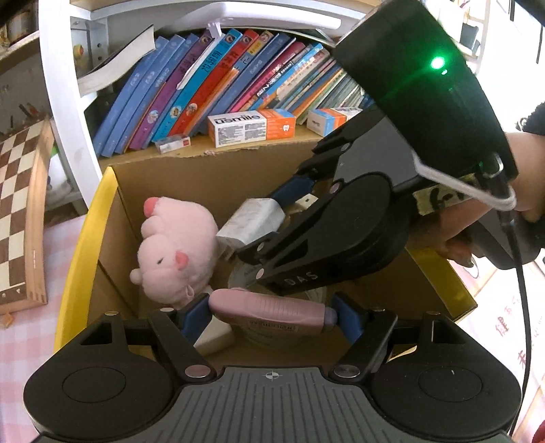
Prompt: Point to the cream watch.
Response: Can't see any cream watch.

